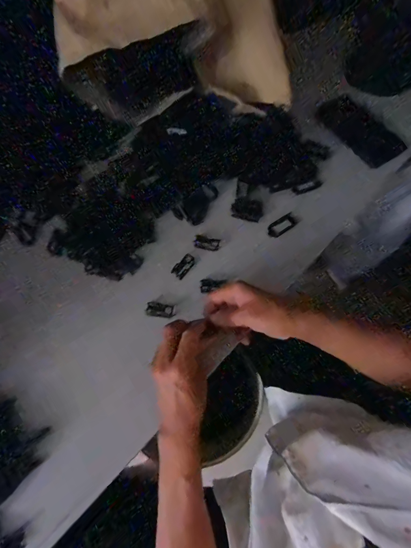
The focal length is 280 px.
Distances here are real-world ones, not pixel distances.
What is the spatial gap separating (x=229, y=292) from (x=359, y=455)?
0.699 feet

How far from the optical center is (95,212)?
45.1cm

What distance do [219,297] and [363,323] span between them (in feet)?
0.592

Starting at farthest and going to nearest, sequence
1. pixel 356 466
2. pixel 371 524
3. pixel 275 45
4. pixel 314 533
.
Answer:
pixel 275 45, pixel 356 466, pixel 314 533, pixel 371 524

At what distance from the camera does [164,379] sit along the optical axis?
1.001 ft

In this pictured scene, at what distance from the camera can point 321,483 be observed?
11.09 inches

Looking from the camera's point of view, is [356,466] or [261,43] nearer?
[356,466]

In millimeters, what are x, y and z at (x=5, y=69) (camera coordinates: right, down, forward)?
(-257, -263, 365)

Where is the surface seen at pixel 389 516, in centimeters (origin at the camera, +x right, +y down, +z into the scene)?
(13.6, 17.9, 21.0)

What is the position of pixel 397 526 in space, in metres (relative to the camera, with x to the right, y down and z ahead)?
(0.137, 0.181, 0.203)

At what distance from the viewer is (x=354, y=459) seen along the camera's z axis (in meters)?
0.276

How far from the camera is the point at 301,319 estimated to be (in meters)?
0.379

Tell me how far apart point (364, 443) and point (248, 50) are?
1.816 ft

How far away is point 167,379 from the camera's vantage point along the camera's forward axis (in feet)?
0.998

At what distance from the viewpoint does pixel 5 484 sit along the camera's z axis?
1.142ft

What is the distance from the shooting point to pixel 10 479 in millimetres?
352

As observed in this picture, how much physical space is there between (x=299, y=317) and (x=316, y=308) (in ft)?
0.083

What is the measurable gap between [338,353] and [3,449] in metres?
0.441

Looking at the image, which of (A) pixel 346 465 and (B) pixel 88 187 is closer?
(A) pixel 346 465

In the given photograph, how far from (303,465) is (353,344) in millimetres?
153

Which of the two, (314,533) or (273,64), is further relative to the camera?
(273,64)

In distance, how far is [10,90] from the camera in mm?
374

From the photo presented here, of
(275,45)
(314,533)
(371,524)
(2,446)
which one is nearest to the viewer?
(371,524)
